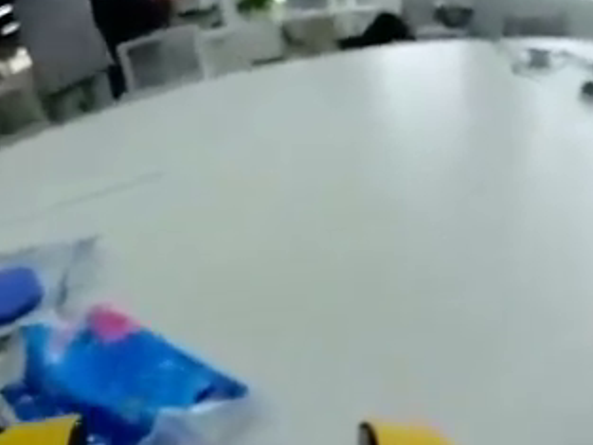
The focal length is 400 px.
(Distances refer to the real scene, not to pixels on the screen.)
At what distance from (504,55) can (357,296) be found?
898 millimetres

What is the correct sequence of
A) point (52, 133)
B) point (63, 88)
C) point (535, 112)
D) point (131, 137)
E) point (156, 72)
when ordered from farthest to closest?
point (156, 72) > point (63, 88) > point (52, 133) > point (131, 137) > point (535, 112)

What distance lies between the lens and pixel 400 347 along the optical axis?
0.204 metres

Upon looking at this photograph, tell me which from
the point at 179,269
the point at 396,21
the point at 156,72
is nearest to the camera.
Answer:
the point at 179,269

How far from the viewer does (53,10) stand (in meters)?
1.571

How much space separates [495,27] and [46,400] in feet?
6.763

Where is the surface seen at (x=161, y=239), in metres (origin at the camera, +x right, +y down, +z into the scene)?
(-0.114, 0.014, 0.330)

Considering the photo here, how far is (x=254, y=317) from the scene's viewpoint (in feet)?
0.779

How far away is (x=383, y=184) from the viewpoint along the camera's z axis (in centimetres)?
35.8

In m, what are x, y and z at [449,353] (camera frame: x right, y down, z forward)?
(0.084, 0.066, 0.195)

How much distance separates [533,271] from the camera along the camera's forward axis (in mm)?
235

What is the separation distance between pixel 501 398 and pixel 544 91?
60.3 cm

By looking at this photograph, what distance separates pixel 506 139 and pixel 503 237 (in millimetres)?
204

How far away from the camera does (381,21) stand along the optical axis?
7.431 feet

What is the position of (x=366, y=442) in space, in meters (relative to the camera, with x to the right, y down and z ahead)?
(0.021, 0.056, 0.093)

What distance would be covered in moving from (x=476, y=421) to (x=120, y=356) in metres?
0.192

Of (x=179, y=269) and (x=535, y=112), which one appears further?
(x=535, y=112)

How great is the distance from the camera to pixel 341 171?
0.391m

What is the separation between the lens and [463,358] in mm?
190

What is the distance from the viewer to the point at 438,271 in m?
0.251

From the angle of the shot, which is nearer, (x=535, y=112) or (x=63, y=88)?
(x=535, y=112)

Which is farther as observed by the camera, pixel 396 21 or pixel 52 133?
pixel 396 21

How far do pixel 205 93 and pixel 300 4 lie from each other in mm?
5270
